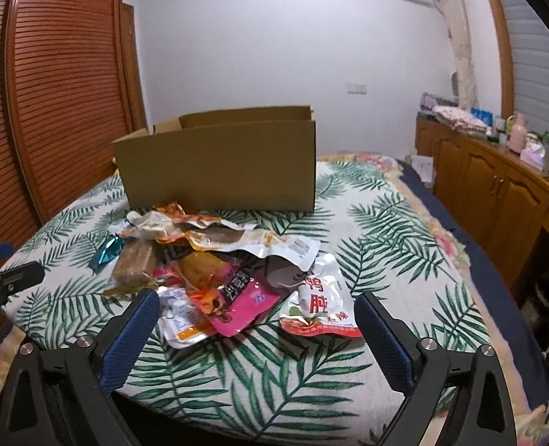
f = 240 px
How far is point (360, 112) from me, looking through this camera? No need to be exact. approximately 184 cm
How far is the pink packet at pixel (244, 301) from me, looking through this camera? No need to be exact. approximately 19 cm
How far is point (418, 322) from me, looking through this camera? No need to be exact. approximately 16 cm
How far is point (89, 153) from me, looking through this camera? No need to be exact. approximately 80 cm
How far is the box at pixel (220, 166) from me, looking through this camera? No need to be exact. approximately 30 cm
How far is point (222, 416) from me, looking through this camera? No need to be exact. approximately 12 cm
